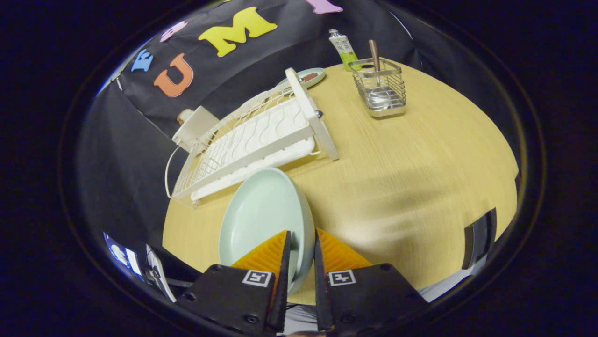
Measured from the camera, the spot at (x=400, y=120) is 8 inches away.
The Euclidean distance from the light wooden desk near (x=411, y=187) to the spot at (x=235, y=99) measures 35 inches.
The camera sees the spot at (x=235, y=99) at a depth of 27 inches.
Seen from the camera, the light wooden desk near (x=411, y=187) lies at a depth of 6 inches.
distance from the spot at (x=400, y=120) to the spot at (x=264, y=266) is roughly 11 inches
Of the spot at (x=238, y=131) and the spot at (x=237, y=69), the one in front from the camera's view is the spot at (x=238, y=131).
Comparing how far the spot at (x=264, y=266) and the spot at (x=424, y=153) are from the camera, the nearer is the spot at (x=264, y=266).
